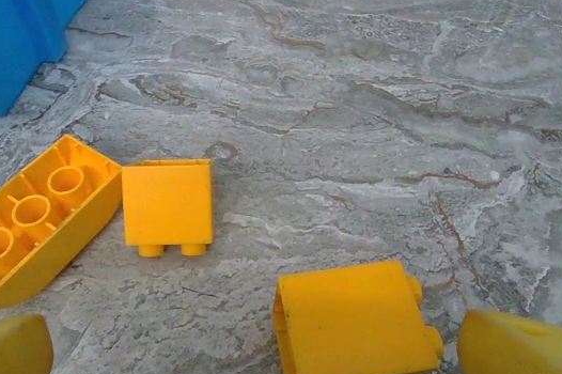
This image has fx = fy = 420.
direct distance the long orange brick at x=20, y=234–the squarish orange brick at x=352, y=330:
11.5 cm
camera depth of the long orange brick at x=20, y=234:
14.6 cm
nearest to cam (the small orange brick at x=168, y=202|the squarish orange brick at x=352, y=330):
The squarish orange brick
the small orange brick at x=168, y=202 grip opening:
3.2 cm
